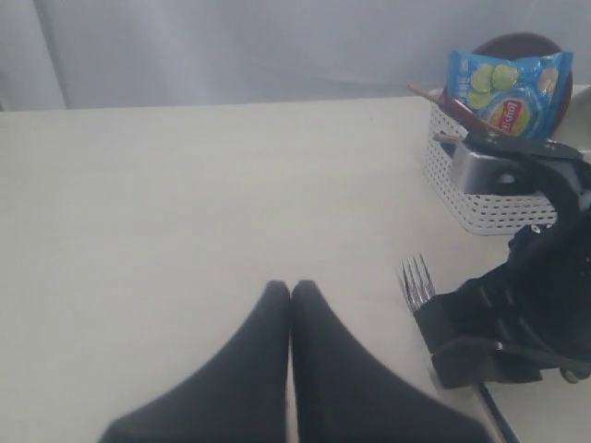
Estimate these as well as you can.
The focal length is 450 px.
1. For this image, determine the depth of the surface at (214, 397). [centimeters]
About 6.3 cm from the camera.
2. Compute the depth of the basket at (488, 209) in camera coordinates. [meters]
Roughly 0.414 m from the viewpoint.
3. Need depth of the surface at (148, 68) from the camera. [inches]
Looks like 26.6 in.
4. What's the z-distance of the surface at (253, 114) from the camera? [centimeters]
63.9 cm.
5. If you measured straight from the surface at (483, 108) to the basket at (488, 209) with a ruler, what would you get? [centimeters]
Estimated: 9.7 cm.
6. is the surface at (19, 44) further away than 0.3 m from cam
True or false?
True.
